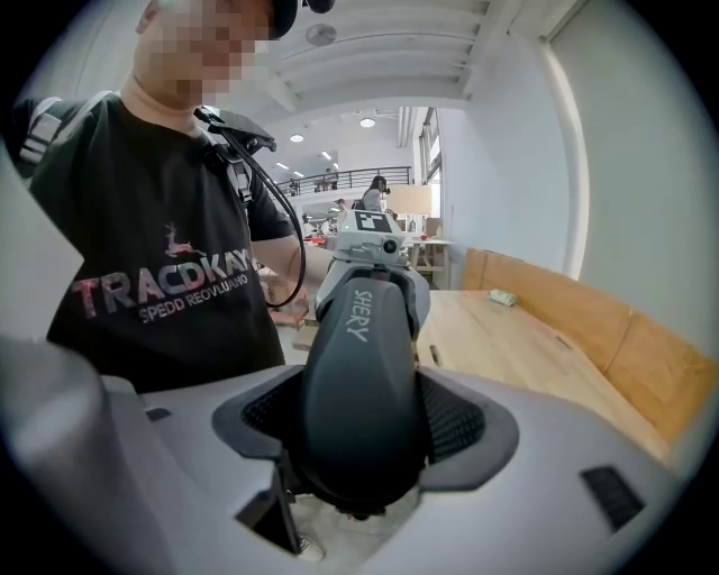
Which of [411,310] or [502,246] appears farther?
[502,246]

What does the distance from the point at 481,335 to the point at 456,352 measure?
194mm

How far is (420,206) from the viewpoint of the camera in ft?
11.53

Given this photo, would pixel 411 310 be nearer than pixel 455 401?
No

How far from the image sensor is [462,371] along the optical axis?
0.47m

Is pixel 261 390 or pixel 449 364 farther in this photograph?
pixel 449 364

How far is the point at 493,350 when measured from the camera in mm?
535

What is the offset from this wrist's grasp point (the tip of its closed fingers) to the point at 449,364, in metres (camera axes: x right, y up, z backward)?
(0.317, -0.222, -0.402)

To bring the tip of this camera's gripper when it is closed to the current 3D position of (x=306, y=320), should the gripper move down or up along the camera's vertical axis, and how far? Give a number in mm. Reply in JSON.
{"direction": "down", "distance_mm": 384}

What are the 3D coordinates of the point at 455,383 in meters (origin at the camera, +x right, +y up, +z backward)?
(0.050, -0.052, -0.074)

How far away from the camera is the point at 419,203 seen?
350.6 cm

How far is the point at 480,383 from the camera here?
0.228 ft

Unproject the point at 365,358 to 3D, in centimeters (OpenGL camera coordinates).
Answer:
(0.4, -4.2, -9.1)

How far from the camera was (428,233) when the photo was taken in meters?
2.82

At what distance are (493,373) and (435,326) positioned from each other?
1.099 feet

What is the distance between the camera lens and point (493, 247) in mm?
1299

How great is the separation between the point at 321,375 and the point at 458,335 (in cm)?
75.2

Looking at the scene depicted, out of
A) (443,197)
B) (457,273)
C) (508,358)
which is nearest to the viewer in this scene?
(508,358)

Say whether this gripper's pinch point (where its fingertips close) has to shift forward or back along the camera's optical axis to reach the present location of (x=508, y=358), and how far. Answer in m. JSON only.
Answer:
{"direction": "forward", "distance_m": 0.372}

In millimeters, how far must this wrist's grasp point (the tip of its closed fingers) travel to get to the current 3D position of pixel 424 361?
533

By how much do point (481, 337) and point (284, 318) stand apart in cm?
202.1

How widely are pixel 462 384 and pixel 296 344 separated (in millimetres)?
1838

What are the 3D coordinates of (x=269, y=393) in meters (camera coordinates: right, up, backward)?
(-0.045, -0.054, -0.070)

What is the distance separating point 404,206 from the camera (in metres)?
3.59

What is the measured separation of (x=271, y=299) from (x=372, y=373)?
6.909 feet

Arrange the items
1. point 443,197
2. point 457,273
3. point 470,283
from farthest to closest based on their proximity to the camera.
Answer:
1. point 443,197
2. point 457,273
3. point 470,283

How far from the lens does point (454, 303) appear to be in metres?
0.96
